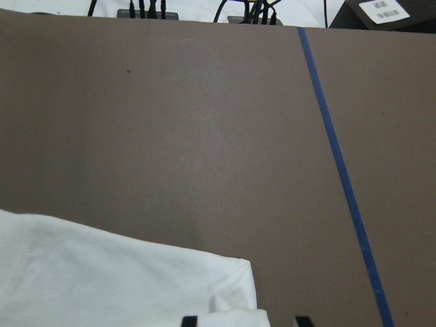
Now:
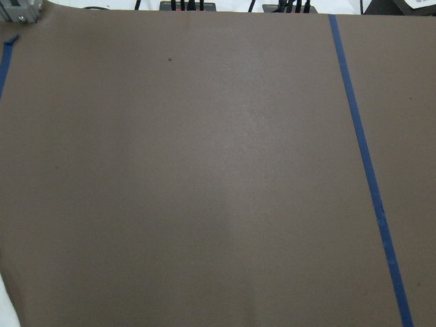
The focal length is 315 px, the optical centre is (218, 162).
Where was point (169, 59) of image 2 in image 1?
[128, 71]
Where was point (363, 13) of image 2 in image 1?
[329, 27]
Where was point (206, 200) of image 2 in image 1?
[173, 232]
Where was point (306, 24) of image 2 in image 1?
[274, 36]
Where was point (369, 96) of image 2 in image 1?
[343, 111]
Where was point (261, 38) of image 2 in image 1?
[229, 50]
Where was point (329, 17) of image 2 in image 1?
[298, 30]
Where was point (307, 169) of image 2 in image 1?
[284, 192]
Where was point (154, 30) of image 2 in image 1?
[110, 39]
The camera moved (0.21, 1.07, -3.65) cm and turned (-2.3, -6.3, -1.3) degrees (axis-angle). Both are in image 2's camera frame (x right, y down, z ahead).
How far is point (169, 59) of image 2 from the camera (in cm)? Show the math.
In image 1: (128, 71)
Lens distortion: small
Without the rotation = (128, 71) rotated by (2.3, 6.3, 1.3) degrees = (166, 58)
Shift in x = 166 − 169 = -3 px, too small to triangulate
Depth by eye ≈ 37.9 cm
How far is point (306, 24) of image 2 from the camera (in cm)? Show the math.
In image 1: (274, 36)
Lens distortion: small
Without the rotation = (274, 36) rotated by (2.3, 6.3, 1.3) degrees = (315, 19)
Shift in x = 315 − 306 = 9 px, too small to triangulate
Depth by eye ≈ 41.8 cm
